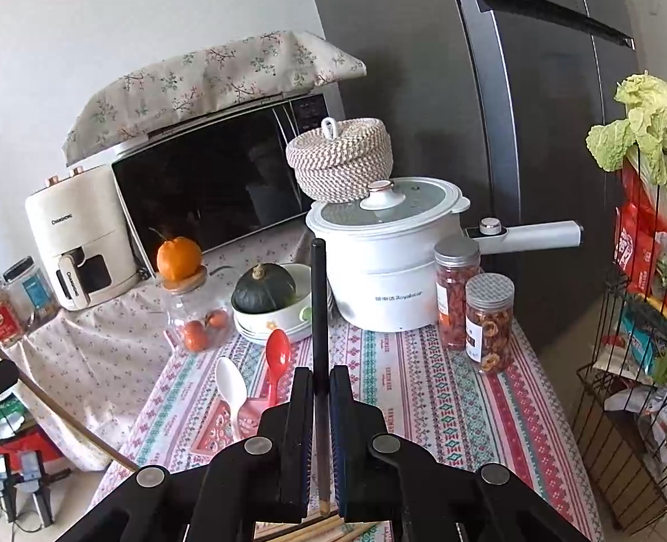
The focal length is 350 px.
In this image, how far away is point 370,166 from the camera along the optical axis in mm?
495

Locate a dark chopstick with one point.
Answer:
[319,309]

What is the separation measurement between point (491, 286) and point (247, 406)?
293mm

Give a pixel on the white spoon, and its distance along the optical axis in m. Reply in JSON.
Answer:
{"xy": [230, 388], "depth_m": 0.321}

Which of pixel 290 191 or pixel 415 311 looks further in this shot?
pixel 290 191

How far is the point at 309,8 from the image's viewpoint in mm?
827

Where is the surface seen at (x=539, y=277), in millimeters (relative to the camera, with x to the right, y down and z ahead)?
(432, 9, 643)

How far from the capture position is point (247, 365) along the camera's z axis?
0.518m

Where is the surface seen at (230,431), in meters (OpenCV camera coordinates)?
(-0.100, 0.156, 0.305)

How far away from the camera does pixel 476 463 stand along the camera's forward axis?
0.973ft

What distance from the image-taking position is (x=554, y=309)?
72.2 cm

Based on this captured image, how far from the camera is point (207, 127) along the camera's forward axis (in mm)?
585

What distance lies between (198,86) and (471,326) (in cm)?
58.0

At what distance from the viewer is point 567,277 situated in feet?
2.311

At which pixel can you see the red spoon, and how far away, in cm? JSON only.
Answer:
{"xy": [277, 357], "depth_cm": 31.2}

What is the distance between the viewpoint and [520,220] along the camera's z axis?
0.554 m

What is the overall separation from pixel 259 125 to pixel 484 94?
0.417 metres

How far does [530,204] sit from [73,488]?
1291mm

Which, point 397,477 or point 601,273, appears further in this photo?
point 601,273

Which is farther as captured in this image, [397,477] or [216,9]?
[216,9]
